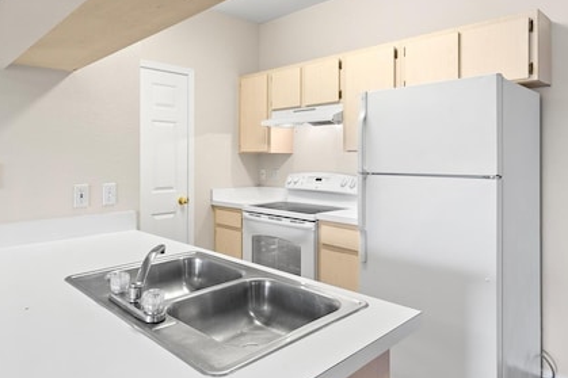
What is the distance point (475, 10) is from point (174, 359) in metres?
2.87

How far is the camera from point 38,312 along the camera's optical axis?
3.61 ft

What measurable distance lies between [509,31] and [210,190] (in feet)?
8.37

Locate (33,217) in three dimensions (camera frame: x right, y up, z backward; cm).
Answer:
(-124, -14, -190)

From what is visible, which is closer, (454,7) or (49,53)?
(49,53)

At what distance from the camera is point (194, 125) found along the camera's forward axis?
3552mm

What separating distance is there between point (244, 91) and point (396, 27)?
149 centimetres

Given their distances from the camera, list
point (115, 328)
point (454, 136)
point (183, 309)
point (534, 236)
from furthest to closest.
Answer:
point (534, 236) → point (454, 136) → point (183, 309) → point (115, 328)

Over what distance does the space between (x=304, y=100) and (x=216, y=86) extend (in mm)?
917

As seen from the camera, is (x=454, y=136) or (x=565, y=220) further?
(x=565, y=220)

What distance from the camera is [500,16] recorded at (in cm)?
257

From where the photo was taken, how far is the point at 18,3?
94cm

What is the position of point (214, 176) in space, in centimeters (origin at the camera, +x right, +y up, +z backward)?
(-66, 12, -374)

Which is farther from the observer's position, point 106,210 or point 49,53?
point 106,210

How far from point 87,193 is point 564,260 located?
2.76 m

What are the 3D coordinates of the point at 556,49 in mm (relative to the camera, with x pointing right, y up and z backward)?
(1603, 837, -2499)

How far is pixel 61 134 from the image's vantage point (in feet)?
6.55

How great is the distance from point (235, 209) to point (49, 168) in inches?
69.0

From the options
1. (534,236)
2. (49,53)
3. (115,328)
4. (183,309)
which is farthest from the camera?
(534,236)

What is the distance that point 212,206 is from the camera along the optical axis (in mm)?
3728

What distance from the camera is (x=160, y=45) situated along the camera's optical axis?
3258 mm

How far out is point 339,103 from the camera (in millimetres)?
3170

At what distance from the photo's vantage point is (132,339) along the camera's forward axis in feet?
3.16
